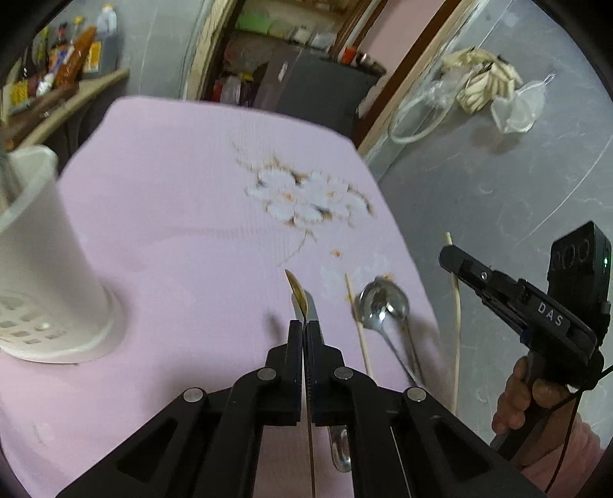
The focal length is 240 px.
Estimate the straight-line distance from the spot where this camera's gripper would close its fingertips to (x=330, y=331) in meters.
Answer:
0.074

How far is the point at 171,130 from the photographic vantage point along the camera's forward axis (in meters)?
0.258

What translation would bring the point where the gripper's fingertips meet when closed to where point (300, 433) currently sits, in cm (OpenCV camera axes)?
(-0.1, 8.5, 0.9)

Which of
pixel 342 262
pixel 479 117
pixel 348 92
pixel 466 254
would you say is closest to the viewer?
pixel 466 254

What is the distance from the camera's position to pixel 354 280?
0.240 meters

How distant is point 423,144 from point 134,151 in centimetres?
91.4

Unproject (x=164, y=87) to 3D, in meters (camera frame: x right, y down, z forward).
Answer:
(-0.424, -0.554, 0.473)

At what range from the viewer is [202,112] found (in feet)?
1.005

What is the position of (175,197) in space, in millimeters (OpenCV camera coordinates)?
(-130, -71, 210)

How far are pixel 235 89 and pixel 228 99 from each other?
0.081 meters

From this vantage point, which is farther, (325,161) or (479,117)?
(479,117)

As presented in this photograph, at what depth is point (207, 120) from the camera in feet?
0.989

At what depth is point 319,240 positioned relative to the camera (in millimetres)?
253

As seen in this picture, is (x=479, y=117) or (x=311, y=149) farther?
(x=479, y=117)

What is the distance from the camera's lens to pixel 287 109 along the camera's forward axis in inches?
37.97

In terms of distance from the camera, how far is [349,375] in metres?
0.075

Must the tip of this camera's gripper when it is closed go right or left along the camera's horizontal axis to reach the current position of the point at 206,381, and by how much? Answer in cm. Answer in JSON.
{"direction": "left", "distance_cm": 6.5}

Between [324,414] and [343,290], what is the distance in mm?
168

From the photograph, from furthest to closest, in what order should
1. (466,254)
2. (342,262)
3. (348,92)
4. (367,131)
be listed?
(348,92)
(367,131)
(342,262)
(466,254)

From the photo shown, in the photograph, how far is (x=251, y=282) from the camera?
0.194 m

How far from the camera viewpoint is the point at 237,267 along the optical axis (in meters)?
0.197

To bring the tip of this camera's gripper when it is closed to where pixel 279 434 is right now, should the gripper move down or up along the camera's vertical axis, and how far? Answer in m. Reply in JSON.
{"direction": "down", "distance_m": 0.082}

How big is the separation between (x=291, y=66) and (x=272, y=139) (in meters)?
0.831

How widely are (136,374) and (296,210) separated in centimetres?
23.0

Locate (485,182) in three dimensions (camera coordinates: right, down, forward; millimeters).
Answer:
(555, -255, 521)

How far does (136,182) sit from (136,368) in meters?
0.190

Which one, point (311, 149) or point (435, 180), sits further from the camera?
point (435, 180)
